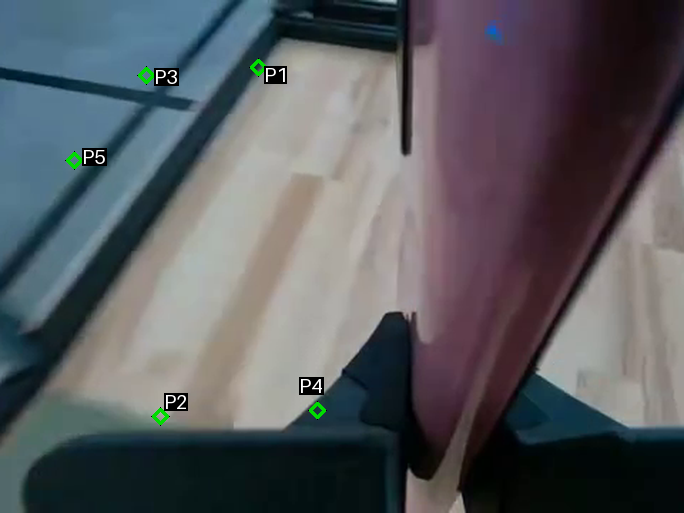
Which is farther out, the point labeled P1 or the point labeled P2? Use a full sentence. Looking at the point labeled P1 and the point labeled P2, the one further back is the point labeled P1.
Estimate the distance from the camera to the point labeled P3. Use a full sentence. The depth of the point labeled P3 is 215.0 cm.
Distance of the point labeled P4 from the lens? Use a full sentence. The point labeled P4 sits 6.4 cm from the camera.
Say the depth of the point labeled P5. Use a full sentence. In camera coordinates, the point labeled P5 has a depth of 186.1 cm.
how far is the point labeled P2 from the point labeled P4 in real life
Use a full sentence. A straight line from the point labeled P4 to the point labeled P2 would be 29.0 cm long.
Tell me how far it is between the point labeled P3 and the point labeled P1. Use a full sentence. The 3D distance between the point labeled P3 and the point labeled P1 comes to 188.2 cm.
